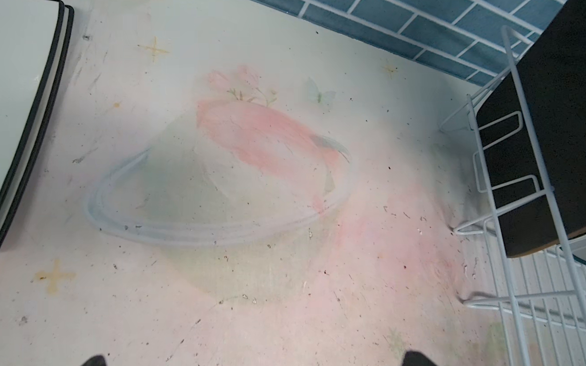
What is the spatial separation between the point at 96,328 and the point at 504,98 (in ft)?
1.577

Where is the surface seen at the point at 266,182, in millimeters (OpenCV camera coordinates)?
(-28, 1, 299)

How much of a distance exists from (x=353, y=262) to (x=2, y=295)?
28.9cm

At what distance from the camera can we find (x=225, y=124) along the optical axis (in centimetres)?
30.1

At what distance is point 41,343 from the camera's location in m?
0.173

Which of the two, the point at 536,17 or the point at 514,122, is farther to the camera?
the point at 536,17

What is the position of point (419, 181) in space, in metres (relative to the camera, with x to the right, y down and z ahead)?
(0.156, -0.001, 0.405)

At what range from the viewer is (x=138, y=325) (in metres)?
0.204

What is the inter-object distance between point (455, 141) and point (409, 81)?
10.5 centimetres

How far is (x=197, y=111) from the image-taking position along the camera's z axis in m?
0.292

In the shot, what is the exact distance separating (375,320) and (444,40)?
42.4 centimetres

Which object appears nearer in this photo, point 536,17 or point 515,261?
point 515,261

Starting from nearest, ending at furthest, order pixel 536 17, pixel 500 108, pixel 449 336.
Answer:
pixel 449 336
pixel 500 108
pixel 536 17

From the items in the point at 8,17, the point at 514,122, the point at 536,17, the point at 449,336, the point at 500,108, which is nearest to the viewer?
the point at 8,17

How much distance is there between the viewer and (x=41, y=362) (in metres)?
0.170

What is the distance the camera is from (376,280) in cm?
31.8

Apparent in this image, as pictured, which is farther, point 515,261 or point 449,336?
point 515,261

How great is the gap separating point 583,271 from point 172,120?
1.935 feet

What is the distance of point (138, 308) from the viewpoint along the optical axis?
0.681 ft

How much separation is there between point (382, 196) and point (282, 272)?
6.22 inches

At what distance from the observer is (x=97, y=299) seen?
0.197m

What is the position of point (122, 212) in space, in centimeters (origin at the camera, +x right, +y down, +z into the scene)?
(-13.9, 2.3, 22.6)

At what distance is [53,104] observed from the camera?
0.230 metres
